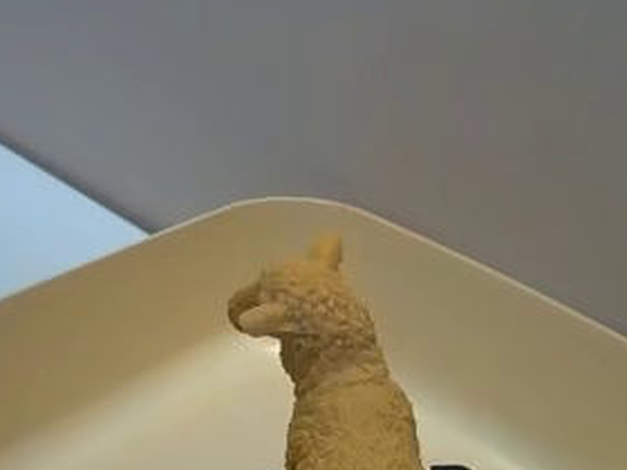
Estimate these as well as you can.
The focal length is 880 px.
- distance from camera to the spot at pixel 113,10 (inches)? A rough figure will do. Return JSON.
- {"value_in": 19}
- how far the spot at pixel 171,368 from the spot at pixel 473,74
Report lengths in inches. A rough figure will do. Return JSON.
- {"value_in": 7}
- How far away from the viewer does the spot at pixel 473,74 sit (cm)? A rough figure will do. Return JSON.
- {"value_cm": 36}
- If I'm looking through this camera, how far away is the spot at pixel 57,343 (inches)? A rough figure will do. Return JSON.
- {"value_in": 14}
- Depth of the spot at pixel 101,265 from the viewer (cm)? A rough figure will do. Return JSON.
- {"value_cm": 37}
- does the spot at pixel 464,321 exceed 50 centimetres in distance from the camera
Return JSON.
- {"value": false}
